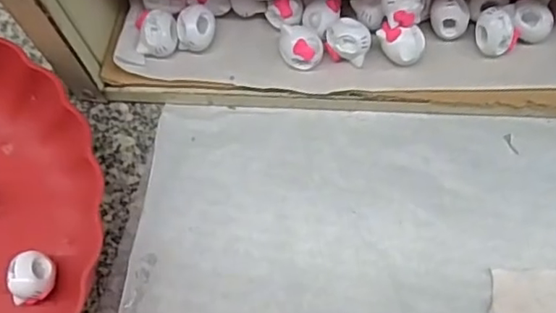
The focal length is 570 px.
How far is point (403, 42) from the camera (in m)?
0.308
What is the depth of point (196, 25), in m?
0.316
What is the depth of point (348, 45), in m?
0.309
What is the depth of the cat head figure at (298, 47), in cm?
31.9
